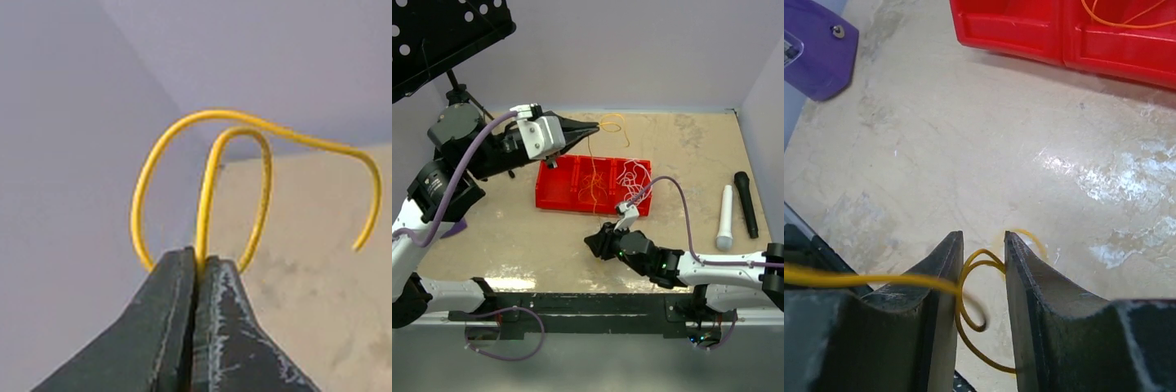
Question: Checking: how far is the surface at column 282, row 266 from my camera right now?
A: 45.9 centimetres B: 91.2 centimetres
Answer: B: 91.2 centimetres

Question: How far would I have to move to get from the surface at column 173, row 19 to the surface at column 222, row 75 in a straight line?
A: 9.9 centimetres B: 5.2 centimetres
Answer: A: 9.9 centimetres

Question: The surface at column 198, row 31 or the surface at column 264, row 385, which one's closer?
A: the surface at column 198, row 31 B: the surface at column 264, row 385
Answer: B: the surface at column 264, row 385

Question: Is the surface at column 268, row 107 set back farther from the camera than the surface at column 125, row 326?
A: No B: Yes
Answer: B: Yes

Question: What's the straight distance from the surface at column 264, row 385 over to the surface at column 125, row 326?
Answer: 2.6 centimetres

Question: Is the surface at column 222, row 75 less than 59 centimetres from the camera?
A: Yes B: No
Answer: B: No

